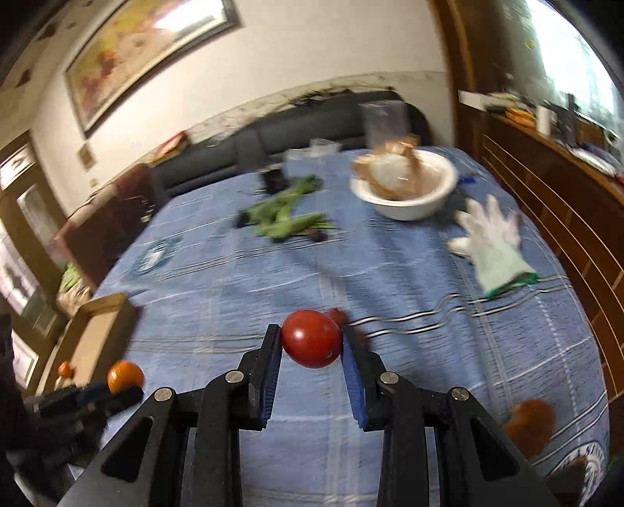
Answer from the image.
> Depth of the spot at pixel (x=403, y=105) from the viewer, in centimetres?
33.0
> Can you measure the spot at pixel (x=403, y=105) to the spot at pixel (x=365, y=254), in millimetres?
295
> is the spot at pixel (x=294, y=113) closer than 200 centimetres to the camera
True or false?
True.
